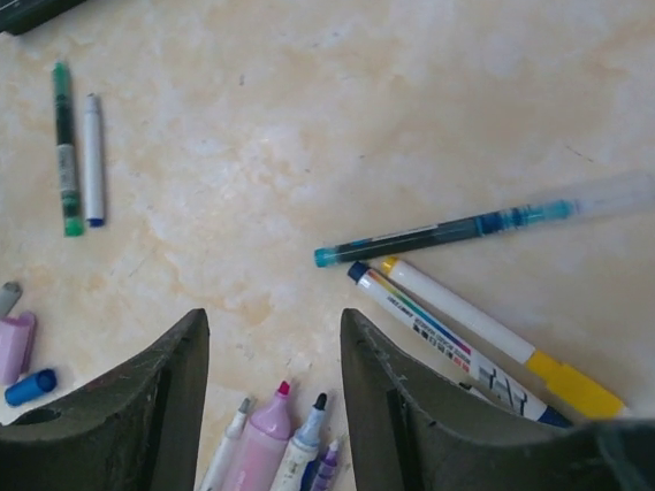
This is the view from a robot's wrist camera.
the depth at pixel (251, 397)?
About 0.257 metres from the camera.
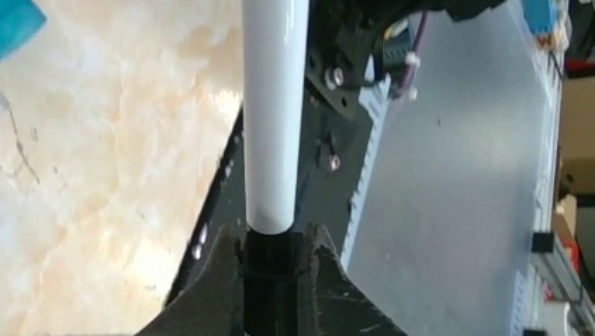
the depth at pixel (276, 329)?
About 0.120 metres from the camera.
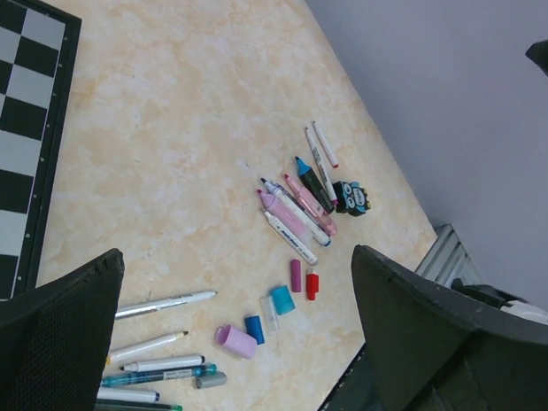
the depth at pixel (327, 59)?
About 0.753 metres from the camera.
